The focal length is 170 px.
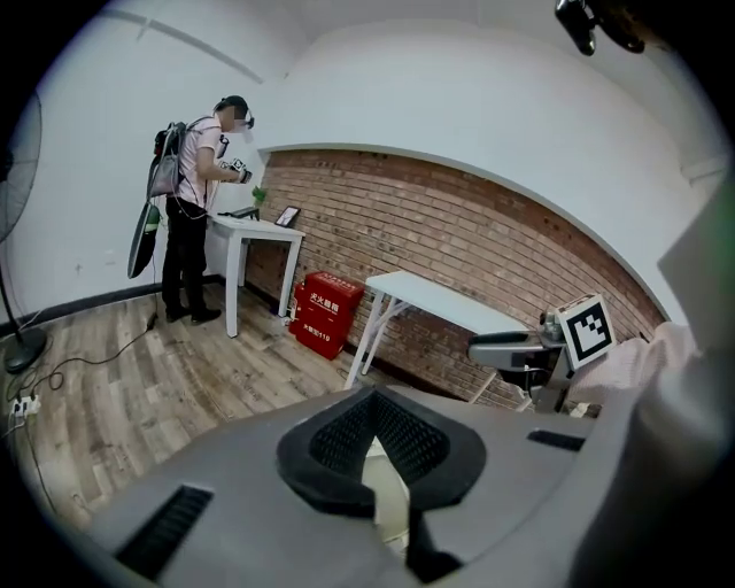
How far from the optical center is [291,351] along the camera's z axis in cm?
111.9

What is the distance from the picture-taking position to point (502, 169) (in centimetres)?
63.8

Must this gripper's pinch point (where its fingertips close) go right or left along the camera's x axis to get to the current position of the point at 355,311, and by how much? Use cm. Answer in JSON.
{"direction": "left", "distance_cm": 10.6}

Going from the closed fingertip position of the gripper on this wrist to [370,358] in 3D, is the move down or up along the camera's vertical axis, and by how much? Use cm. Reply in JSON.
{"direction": "down", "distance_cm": 36.5}

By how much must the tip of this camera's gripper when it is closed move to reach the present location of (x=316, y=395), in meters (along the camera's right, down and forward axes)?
(-0.304, 0.508, 0.761)

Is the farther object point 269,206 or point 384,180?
point 269,206

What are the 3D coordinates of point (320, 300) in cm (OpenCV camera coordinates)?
(-31.1, 2.9, 109.3)

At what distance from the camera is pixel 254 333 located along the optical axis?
1.133 metres

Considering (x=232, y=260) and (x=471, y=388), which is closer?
(x=232, y=260)

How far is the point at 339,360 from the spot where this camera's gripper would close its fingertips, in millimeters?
1203

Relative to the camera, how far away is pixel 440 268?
0.981 metres

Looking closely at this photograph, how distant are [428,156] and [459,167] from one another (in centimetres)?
18.2

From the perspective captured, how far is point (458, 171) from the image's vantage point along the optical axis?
32.70 inches

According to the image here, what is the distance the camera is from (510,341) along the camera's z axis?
8.79 inches

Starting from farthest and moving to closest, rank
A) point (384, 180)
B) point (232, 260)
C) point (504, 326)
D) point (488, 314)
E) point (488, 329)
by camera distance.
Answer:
1. point (384, 180)
2. point (232, 260)
3. point (488, 314)
4. point (504, 326)
5. point (488, 329)

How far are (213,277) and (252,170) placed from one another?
1.165 m

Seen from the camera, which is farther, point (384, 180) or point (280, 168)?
point (280, 168)

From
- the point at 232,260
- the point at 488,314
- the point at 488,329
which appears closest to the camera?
the point at 488,329

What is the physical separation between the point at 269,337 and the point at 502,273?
1.607 m

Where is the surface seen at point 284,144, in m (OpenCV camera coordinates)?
(-0.695, -1.244, 1.061)

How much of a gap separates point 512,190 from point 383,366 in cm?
142.2

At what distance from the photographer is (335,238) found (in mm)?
1192

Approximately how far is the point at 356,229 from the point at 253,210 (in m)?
0.810

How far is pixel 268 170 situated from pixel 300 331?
1.575 metres

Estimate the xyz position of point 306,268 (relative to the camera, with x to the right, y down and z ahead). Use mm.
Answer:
(-507, -223, 1335)

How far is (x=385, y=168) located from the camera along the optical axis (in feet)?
3.213

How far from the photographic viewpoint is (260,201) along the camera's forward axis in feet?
4.620
